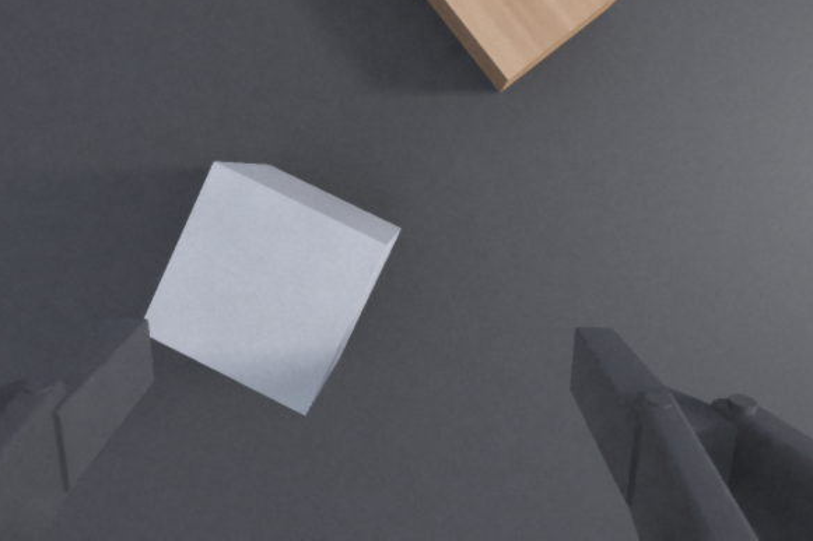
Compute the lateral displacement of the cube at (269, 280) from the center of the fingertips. Left: 0.03 m.
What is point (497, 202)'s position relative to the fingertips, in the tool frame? Right: 0.04 m; up: 0.02 m; forward: 0.07 m.
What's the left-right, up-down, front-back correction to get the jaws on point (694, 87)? Right: 0.11 m; up: 0.06 m; forward: 0.08 m.
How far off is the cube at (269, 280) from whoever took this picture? Approx. 0.17 m.
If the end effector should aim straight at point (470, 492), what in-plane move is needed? Right: 0.04 m; down: 0.08 m.
